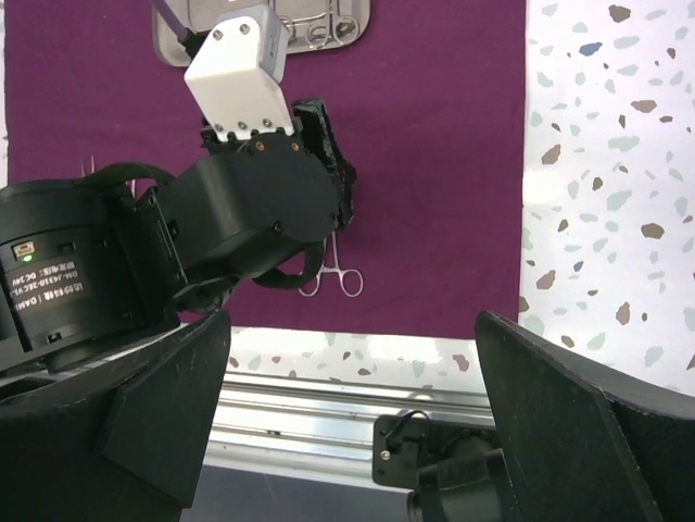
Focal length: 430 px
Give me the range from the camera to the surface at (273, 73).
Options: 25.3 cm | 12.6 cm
25.3 cm
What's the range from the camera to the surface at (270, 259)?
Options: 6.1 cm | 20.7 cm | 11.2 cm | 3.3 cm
20.7 cm
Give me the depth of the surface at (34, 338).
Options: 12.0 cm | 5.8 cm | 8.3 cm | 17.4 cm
17.4 cm
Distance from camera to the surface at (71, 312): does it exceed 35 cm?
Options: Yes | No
No
